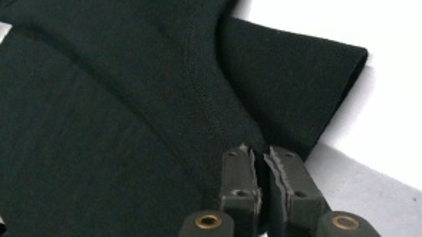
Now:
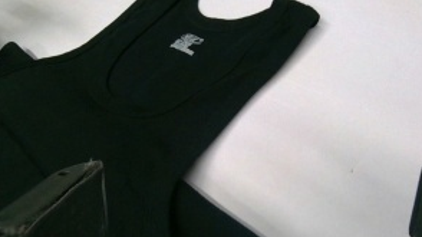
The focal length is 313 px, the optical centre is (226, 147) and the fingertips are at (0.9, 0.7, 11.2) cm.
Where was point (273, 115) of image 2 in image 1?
out of view
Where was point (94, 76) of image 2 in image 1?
out of view
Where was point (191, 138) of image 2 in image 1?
out of view
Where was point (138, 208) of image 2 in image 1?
[178, 55]
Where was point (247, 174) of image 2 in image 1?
out of view
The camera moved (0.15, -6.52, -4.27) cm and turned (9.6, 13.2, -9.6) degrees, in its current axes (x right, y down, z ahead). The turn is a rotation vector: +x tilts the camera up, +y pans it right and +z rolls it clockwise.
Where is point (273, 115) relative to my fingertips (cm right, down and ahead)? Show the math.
Same point in image 1: out of view, so can't triangulate
Depth ≈ 23.6 cm
Right of the camera = (x − centre x) × depth / focal length = (273 − 226) × 23.6 / 313 = 3.5 cm
Down from the camera = (y − centre y) × depth / focal length = (115 − 147) × 23.6 / 313 = -2.4 cm
From the fingertips = (right, down, depth) − fingertips = (3.5, -2.4, 23.6) − (0.9, 0.7, 11.2) = (2.6, -3.1, 12.4) cm
Between the fingers? no
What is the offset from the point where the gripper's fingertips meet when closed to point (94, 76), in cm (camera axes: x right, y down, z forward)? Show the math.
Same point in image 1: out of view, so can't triangulate
Depth ≈ 30.7 cm
Right of the camera ≈ -13.1 cm
Down from the camera ≈ -7.0 cm
From the fingertips = (right, down, depth) − fingertips = (-13.1, -7.0, 30.7) − (0.9, 0.7, 11.2) = (-14.0, -7.7, 19.5) cm
Between the fingers? no
